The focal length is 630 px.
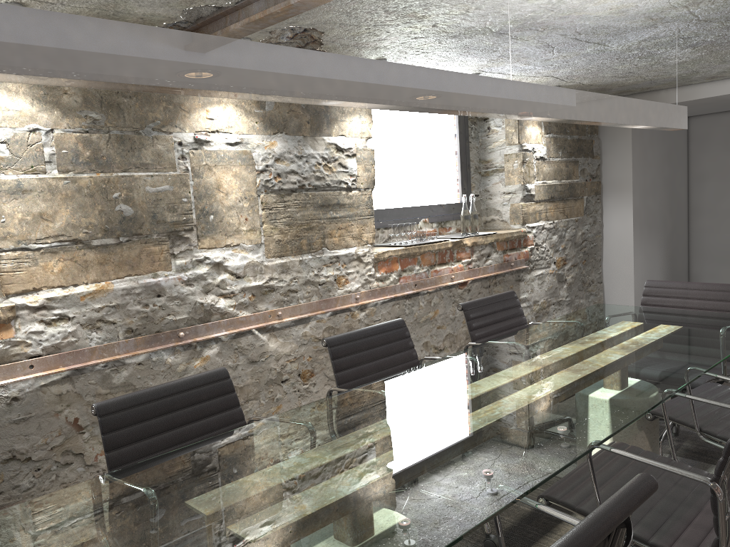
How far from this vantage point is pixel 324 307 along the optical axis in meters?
3.50

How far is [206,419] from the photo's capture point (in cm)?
209

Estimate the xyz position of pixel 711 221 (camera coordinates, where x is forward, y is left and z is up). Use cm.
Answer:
(647, -355, 54)

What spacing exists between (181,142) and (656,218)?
481cm

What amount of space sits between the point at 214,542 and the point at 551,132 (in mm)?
4633

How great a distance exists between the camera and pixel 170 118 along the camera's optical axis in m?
2.87

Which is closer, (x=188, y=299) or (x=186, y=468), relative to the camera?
(x=186, y=468)

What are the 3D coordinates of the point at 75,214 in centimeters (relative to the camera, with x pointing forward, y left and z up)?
(259, 118, 24)

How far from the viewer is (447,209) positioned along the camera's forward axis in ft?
15.9

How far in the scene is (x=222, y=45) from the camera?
51.8 inches

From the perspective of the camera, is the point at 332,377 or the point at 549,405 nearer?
the point at 549,405

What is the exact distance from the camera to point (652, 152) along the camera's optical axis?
593 cm

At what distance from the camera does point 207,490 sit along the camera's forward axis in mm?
1533

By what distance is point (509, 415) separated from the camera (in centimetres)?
191

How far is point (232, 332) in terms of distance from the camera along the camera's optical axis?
3059 millimetres

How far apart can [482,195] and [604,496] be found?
3.53 meters

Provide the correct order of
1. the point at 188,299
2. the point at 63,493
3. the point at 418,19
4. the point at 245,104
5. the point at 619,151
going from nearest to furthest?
the point at 63,493
the point at 418,19
the point at 188,299
the point at 245,104
the point at 619,151

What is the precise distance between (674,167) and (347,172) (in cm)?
419

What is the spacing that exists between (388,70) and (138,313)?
170cm

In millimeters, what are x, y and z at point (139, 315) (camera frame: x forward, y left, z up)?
(2789, 995, -187)

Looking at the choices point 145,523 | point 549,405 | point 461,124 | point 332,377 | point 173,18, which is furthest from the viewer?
point 461,124

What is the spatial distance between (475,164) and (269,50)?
3883 mm
